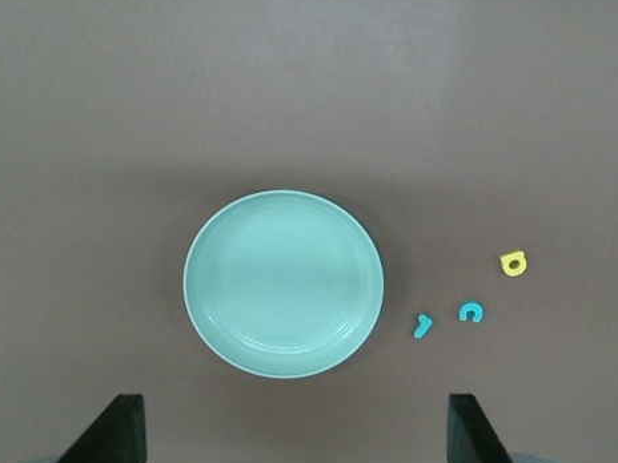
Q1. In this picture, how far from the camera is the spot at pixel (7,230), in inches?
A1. 20.9 inches

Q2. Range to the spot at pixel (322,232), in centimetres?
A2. 52.3 centimetres

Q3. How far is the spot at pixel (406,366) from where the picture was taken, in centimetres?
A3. 56.3 centimetres

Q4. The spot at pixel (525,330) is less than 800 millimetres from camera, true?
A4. Yes

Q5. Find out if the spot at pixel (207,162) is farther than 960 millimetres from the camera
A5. No

